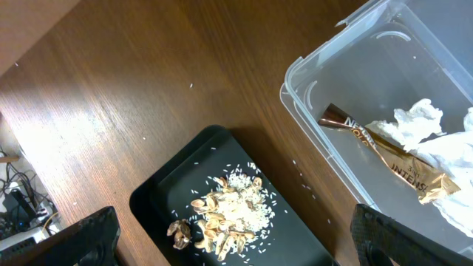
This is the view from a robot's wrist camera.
Query: Say whether the gold-brown wrapper at x=431, y=182 is less than 66cm from the pincer tips. (yes/no)
Result: yes
